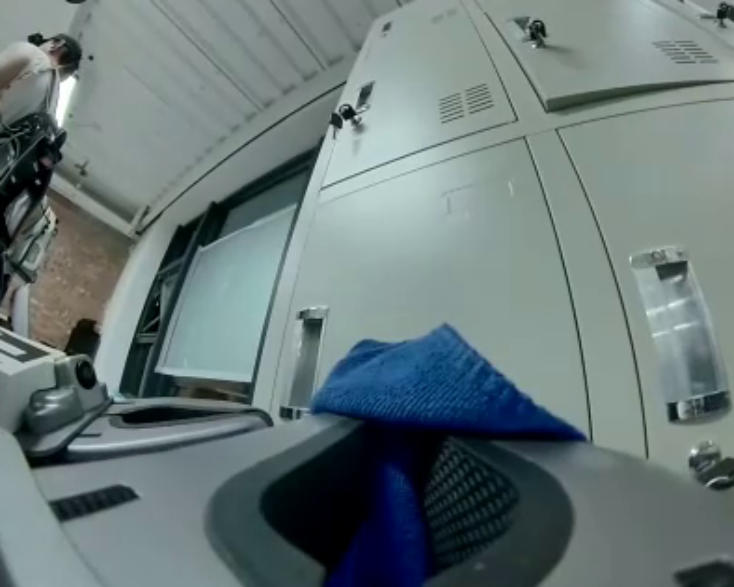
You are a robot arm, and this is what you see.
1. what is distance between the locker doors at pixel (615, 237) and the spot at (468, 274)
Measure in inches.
Somewhere around 4.5 inches.
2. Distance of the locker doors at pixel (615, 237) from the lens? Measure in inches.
About 6.1 inches from the camera.
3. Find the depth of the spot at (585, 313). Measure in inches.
Roughly 6.0 inches from the viewpoint.
